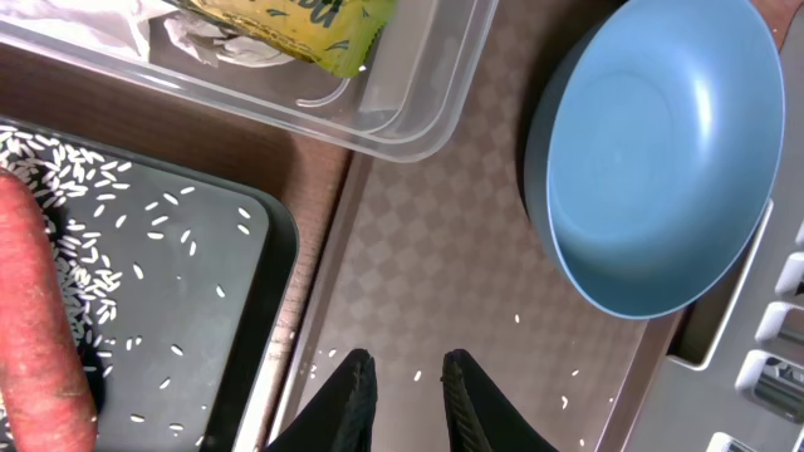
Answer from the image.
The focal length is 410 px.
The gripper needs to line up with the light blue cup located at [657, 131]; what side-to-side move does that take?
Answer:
right 18.3 centimetres
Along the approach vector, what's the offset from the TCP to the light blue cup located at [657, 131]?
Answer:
about 22.4 centimetres
